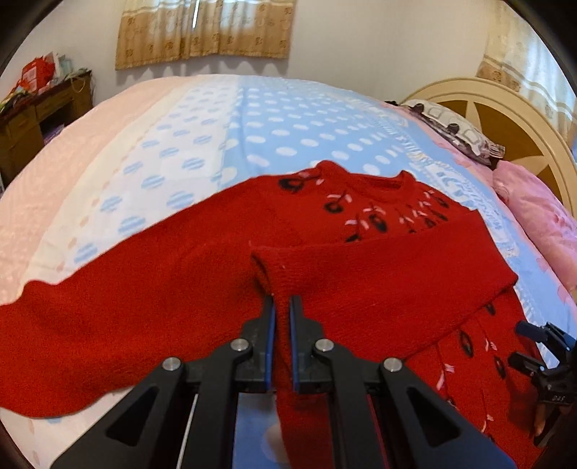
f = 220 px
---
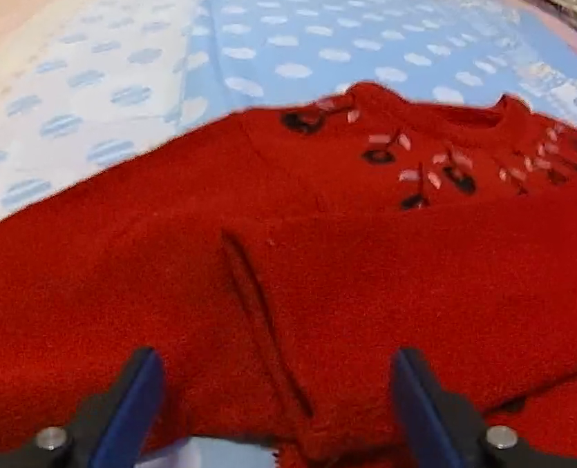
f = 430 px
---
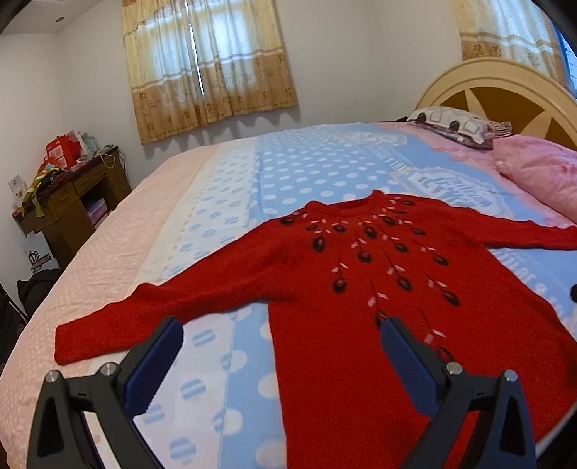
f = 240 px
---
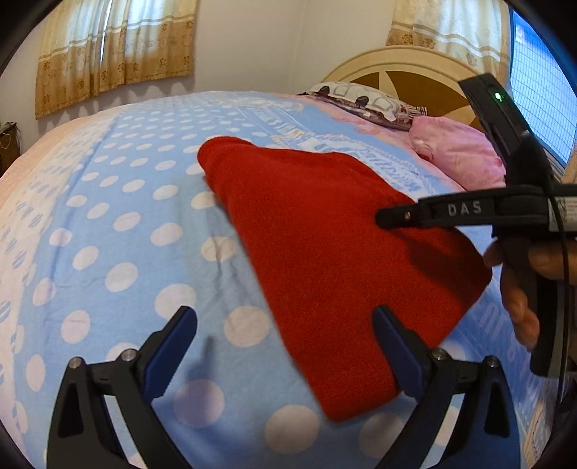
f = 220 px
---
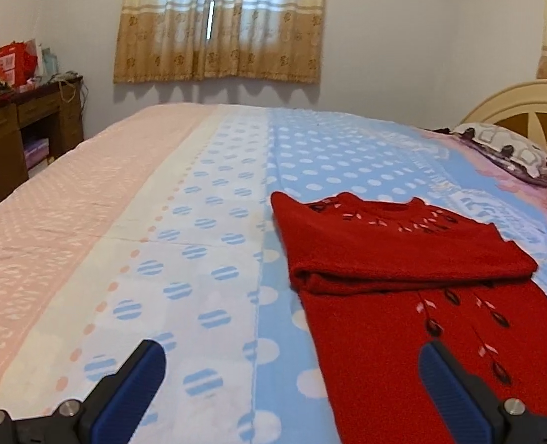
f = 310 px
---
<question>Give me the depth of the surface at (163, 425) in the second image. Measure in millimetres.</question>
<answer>123mm.</answer>
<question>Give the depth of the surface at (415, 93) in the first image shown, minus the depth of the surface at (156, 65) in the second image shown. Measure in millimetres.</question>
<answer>848mm.</answer>
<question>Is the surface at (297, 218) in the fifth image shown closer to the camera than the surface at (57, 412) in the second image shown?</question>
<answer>No.</answer>
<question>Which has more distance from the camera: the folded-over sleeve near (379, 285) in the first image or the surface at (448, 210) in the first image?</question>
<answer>The surface at (448, 210) in the first image.</answer>
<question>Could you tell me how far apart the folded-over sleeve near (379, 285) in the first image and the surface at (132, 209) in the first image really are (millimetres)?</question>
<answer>243mm.</answer>
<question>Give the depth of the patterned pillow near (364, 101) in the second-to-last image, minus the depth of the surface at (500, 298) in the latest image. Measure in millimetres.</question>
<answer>508mm.</answer>
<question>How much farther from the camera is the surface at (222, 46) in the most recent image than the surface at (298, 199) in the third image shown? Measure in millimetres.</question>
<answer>1317mm.</answer>
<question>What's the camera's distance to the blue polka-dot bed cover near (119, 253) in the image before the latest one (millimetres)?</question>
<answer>159mm.</answer>
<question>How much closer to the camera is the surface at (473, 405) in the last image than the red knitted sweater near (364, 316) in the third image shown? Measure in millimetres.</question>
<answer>187mm.</answer>
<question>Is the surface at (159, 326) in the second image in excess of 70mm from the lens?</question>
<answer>Yes.</answer>
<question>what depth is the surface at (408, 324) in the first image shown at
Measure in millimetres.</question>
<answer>140mm.</answer>
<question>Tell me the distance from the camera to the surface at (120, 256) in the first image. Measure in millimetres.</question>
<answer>148mm.</answer>
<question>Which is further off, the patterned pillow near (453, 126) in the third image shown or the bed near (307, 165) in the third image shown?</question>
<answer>The patterned pillow.</answer>
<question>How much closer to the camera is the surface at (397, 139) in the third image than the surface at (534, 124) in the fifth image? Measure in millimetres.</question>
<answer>174mm.</answer>
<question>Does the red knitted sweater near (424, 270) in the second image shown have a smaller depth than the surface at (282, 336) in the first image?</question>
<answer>No.</answer>
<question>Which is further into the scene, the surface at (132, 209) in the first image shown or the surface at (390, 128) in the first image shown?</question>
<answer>The surface at (390, 128) in the first image shown.</answer>
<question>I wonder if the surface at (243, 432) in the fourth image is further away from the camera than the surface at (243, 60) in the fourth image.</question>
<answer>No.</answer>
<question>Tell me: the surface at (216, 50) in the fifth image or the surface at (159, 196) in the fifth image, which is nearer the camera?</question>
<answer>The surface at (159, 196) in the fifth image.</answer>
